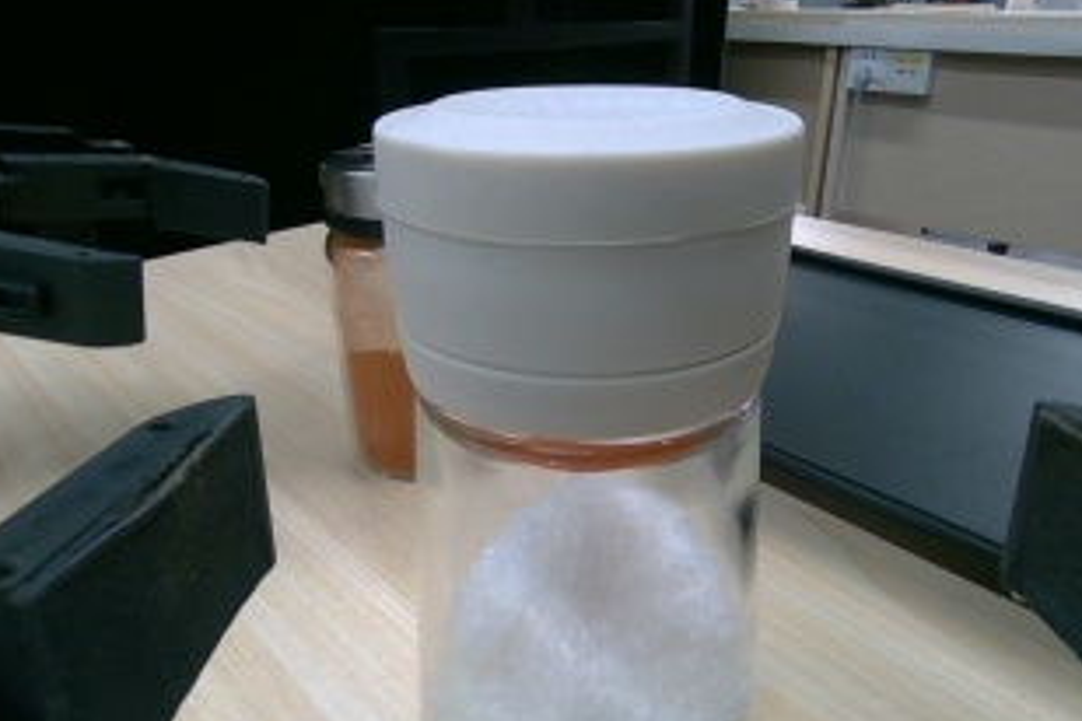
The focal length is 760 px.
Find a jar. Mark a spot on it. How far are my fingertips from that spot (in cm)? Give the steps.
Where the fingertips would meet: at (622, 412), depth ≈ 11.2 cm
Jar: at (586, 201), depth ≈ 8.5 cm
Forward = object depth - fingertip depth = 8.5 - 11.2 = -2.7 cm
Right of the fingertips ≈ -0.6 cm
Down from the fingertips ≈ -2.5 cm
Distance = √(forward² + right² + down²) = √((-2.7)² + (-0.6)² + (-2.5)²) = 3.7 cm
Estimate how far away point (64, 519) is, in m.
0.063
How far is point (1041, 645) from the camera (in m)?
0.215
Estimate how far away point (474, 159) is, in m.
0.085
